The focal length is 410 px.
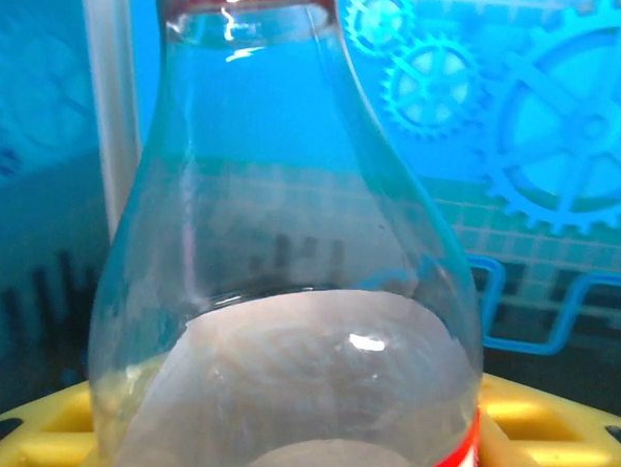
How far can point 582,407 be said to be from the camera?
0.069 metres

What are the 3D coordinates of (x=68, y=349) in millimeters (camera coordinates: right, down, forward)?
(-317, 151, 527)

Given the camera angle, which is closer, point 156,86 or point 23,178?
point 23,178

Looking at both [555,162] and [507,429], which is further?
[555,162]

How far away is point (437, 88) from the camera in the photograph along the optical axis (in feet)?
1.652

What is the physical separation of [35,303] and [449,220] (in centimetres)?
52.9

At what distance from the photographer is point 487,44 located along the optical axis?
47.8 cm

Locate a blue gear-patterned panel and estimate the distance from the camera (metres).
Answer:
(557, 115), 0.501 metres

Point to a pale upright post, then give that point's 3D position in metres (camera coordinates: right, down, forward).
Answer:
(108, 105), at (-0.261, -0.165, 0.517)

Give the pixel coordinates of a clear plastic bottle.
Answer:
(285,241)

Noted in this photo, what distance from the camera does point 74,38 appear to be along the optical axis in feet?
1.503

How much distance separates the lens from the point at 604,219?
0.545 metres

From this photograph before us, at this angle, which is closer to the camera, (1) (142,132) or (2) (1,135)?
(2) (1,135)

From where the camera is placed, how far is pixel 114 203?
574mm

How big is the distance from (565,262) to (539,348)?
150mm

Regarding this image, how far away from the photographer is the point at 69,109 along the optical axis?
18.42 inches

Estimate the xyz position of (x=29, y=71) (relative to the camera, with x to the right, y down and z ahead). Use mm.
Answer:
(-285, -164, 404)

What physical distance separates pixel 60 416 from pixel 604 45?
1.982ft

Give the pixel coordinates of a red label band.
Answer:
(461,459)

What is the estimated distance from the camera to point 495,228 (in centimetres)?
56.8

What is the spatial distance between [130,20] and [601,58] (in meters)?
0.569
